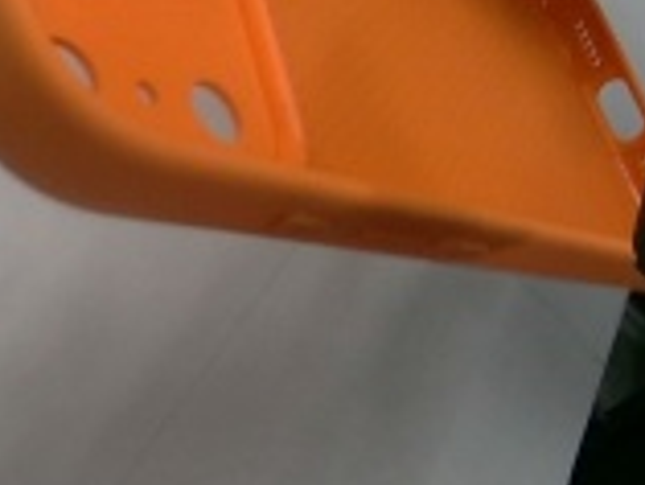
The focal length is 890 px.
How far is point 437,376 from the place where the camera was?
10.85 inches

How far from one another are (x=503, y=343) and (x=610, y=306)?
0.062m

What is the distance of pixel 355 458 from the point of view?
246 mm

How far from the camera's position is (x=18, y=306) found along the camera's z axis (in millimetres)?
200

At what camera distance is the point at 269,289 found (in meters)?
0.248

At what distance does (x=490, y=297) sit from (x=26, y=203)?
15.8 centimetres

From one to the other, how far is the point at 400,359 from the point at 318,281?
3.3 centimetres

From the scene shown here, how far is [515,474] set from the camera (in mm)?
281

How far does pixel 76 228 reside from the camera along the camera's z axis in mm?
217

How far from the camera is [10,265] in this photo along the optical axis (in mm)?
202

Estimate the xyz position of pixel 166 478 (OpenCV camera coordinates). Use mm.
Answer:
(-37, 54, 209)

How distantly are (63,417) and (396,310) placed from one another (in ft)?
0.368

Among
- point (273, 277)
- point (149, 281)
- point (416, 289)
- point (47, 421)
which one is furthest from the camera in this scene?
point (416, 289)

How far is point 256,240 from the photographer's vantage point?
0.252 meters

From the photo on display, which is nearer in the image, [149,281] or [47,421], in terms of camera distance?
[47,421]

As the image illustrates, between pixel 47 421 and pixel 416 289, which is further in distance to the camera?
pixel 416 289

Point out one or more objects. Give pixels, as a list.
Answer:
- case (240, 14)

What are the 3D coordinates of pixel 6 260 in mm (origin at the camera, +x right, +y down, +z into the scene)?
(-74, 5, 201)
